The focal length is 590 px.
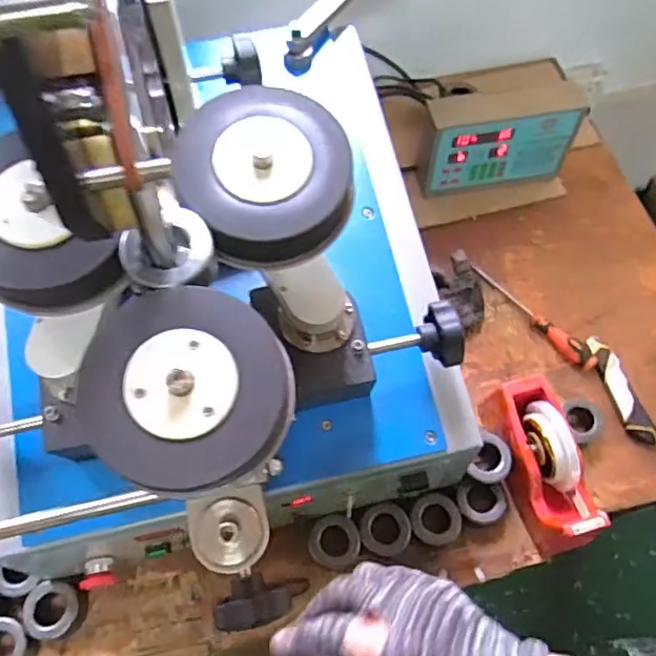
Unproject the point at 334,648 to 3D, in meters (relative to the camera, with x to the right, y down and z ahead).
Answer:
(0.004, 0.178, 0.332)

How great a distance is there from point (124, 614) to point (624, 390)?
2.296 feet

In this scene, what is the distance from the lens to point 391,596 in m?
0.349

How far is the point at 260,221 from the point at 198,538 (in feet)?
0.811

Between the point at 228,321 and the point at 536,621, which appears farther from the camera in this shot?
the point at 536,621

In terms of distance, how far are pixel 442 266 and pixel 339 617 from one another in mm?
632

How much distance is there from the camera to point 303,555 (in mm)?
702

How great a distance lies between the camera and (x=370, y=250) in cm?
67.2

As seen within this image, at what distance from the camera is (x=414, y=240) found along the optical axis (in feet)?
2.215

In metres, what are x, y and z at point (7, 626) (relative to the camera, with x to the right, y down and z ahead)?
(-0.363, 0.338, 0.675)

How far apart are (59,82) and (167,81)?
0.244 meters

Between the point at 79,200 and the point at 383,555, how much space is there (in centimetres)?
54.5

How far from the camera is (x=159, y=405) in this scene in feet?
1.240

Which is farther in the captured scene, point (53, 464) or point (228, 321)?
point (53, 464)

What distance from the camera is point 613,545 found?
52.17 inches

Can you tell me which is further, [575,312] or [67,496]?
[575,312]

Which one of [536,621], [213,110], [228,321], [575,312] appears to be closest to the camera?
[228,321]

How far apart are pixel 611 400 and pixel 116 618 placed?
0.688m

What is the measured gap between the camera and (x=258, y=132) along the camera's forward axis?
0.443 meters

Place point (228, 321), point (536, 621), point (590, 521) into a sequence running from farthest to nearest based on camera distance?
point (536, 621)
point (590, 521)
point (228, 321)

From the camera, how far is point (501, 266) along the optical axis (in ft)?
3.012

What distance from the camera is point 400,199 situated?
696 millimetres

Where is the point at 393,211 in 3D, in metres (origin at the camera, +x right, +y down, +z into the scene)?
(0.076, -0.134, 0.687)
